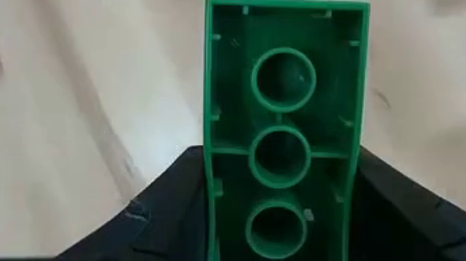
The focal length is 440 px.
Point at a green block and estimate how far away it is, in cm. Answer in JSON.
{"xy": [255, 123], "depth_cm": 9.9}
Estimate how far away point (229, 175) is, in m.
0.099
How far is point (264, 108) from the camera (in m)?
0.097
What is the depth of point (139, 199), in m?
0.075
